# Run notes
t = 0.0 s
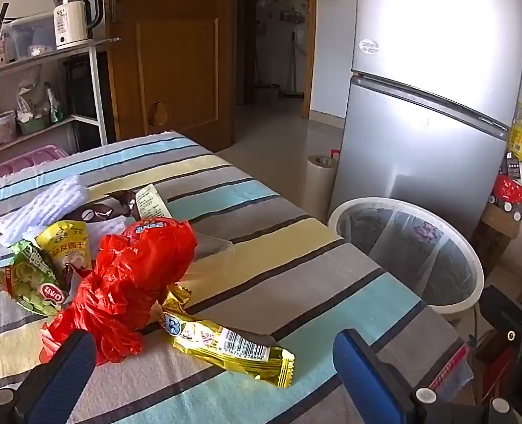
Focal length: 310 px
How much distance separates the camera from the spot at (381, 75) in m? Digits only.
0.7
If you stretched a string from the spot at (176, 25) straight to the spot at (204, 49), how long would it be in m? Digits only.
0.2
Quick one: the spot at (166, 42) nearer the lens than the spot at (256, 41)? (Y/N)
Y
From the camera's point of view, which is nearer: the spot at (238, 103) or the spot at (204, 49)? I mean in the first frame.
spot at (204, 49)
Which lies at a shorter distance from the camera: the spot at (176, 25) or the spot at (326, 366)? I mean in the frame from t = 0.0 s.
spot at (326, 366)
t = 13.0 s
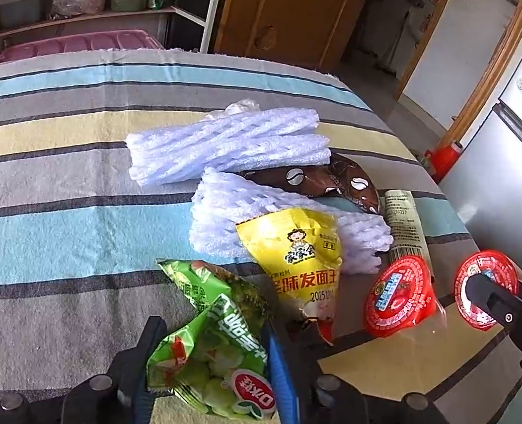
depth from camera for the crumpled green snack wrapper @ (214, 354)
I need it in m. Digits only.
0.1
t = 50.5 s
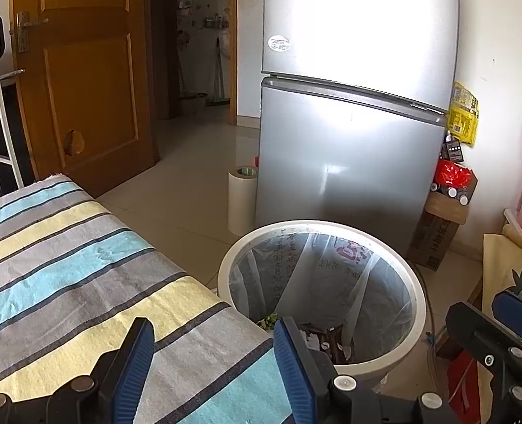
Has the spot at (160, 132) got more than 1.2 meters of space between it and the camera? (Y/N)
Y
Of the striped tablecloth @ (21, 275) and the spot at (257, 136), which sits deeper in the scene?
spot at (257, 136)
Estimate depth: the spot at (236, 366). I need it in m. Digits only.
0.2
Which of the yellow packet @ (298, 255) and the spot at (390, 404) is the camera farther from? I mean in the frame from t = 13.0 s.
yellow packet @ (298, 255)
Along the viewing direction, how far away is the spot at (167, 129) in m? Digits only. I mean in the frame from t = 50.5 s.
2.5
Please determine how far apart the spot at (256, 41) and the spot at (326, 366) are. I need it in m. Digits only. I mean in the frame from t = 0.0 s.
3.5
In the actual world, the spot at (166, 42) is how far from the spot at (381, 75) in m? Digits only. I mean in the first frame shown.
1.0
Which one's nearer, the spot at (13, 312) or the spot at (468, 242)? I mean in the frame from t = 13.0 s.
spot at (13, 312)
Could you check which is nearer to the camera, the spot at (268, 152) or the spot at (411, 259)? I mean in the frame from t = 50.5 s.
spot at (268, 152)
